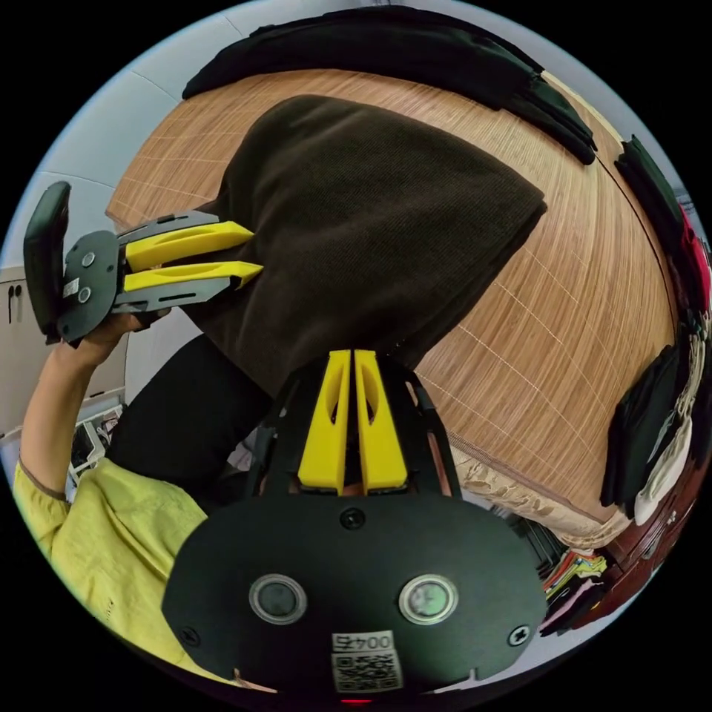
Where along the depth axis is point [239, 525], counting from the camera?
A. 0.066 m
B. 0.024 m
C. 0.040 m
C
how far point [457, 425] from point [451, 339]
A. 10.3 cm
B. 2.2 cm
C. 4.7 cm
A
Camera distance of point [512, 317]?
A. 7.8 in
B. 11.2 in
A
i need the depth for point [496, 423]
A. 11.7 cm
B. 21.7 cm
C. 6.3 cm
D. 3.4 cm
B
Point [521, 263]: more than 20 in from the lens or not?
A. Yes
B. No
B
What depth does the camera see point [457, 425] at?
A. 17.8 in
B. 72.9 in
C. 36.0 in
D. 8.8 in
D
